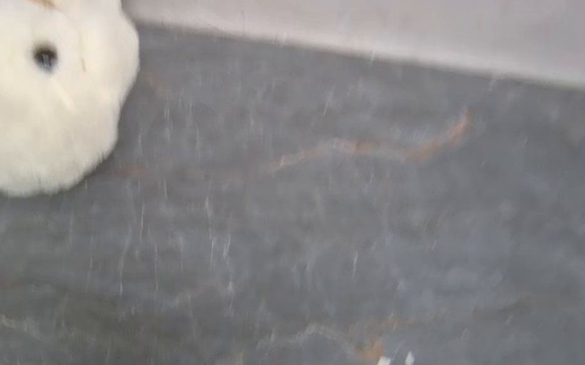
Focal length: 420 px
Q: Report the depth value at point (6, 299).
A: 20.0 cm.
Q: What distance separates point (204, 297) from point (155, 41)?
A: 24.7 cm.
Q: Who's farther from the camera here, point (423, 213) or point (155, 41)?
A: Point (155, 41).
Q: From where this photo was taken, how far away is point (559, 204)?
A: 34.6 cm.
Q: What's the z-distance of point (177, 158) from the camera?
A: 29.7 cm.
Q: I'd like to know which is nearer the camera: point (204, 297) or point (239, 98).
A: Point (204, 297).
